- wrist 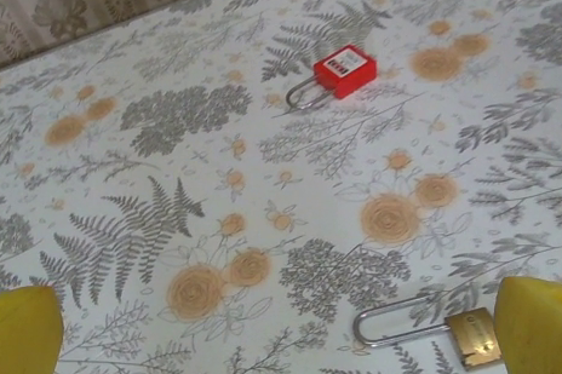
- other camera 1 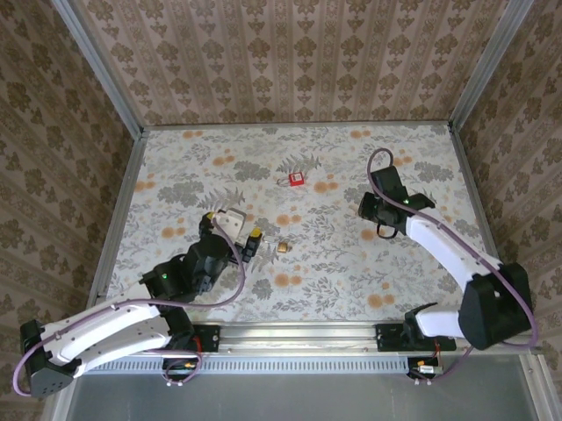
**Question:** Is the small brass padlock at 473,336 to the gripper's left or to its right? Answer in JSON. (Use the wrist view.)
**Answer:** {"value": "right"}

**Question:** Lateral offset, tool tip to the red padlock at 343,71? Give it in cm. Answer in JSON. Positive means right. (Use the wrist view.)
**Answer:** {"right_cm": 6.8}

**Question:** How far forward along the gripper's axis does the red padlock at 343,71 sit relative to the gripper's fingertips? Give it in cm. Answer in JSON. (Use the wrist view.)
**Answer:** {"value_cm": 33.7}

